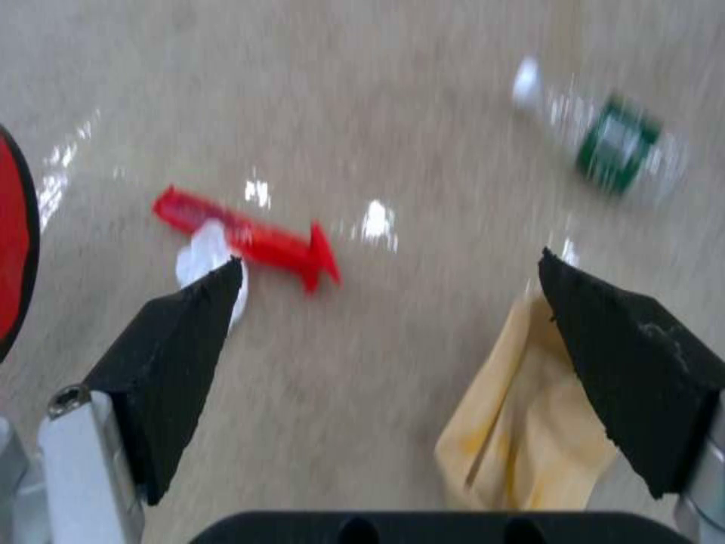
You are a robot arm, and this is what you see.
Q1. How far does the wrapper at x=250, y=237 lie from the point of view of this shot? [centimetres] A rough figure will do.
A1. Roughly 38 cm.

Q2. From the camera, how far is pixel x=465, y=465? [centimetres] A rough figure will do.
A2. Roughly 28 cm.

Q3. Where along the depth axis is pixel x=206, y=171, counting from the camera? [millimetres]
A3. Roughly 460 mm.

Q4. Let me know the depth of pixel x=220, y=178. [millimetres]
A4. Roughly 455 mm.

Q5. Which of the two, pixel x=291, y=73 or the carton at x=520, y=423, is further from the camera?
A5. Pixel x=291, y=73.

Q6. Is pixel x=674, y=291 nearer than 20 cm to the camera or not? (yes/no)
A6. No.

